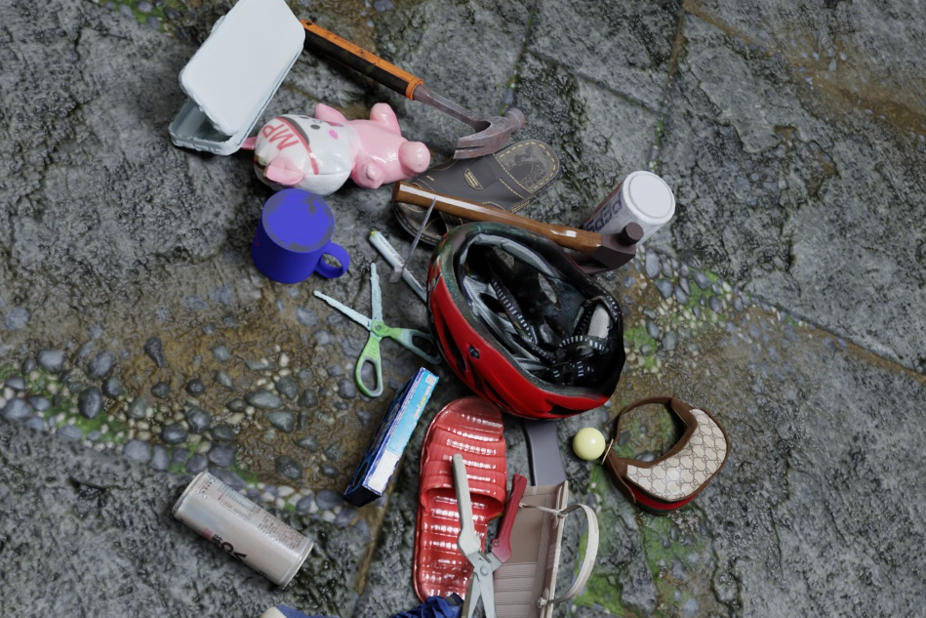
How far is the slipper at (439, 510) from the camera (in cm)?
100.4
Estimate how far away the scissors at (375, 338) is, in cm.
106.7
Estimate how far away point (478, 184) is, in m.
1.127
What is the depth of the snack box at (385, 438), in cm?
98.2
